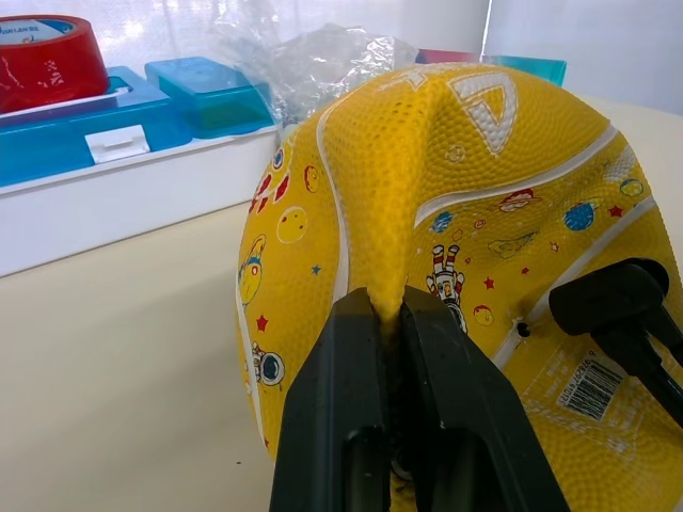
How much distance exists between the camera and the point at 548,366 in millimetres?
158

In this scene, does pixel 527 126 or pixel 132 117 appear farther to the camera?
pixel 132 117

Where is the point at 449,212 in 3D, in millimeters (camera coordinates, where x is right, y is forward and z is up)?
(32, 126, 13)

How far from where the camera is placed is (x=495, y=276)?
0.519 ft

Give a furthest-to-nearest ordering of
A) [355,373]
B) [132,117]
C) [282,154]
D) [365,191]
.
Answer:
[132,117]
[282,154]
[365,191]
[355,373]

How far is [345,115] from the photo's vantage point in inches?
4.12

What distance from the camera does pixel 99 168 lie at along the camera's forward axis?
0.959 ft

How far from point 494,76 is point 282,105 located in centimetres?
25.7

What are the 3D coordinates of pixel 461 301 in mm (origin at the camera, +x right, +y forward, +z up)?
(42, 148, -16)

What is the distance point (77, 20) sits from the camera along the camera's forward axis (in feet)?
1.137

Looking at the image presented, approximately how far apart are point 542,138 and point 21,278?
0.335m

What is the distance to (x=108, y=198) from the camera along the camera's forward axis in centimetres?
30.7

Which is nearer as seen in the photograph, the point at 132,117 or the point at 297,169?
the point at 297,169

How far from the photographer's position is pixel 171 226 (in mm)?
347

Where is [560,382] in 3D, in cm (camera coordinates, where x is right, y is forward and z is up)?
(8.0, 15.3, -4.6)

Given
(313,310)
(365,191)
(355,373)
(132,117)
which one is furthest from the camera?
(132,117)

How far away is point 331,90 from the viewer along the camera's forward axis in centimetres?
34.2

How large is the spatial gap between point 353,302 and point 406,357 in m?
0.016

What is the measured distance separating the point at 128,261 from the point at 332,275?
10.03 inches

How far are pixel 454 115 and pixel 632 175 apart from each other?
4.04 inches

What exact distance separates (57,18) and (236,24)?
0.161m

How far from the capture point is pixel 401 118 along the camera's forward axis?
0.298 ft

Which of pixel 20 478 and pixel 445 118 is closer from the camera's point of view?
pixel 445 118
